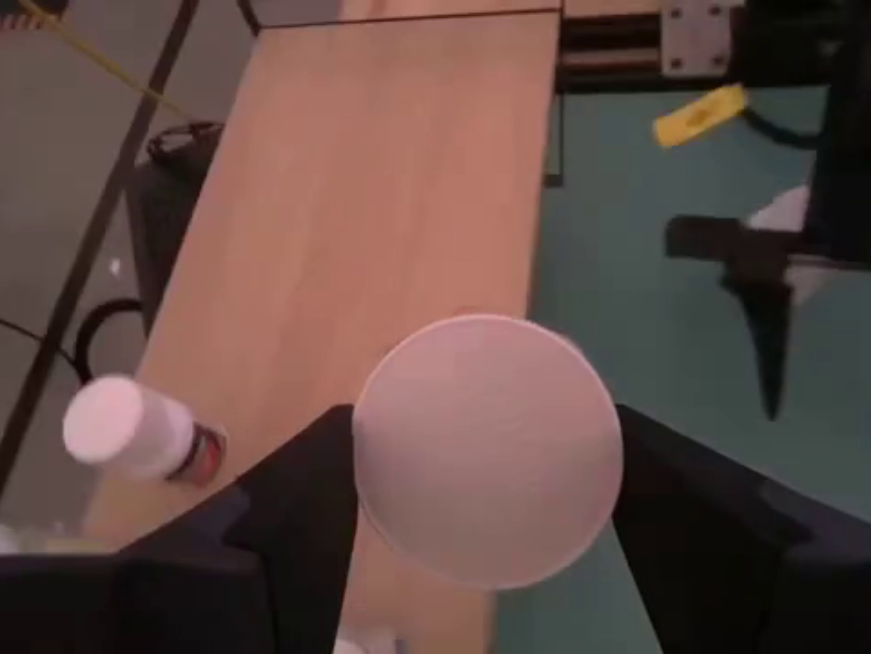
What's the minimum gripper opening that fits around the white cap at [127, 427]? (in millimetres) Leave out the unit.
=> 32
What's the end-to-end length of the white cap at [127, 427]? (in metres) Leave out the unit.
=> 0.047
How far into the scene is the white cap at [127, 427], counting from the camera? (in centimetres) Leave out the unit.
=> 21.6
